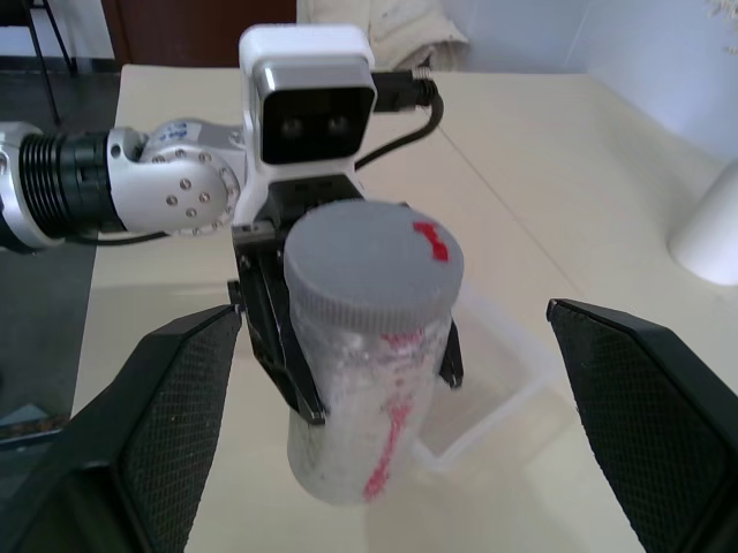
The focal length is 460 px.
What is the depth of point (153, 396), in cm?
6.4
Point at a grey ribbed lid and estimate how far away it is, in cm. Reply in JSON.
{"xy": [367, 270], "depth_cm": 11.1}
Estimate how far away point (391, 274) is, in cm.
11.0
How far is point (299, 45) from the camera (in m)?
0.154
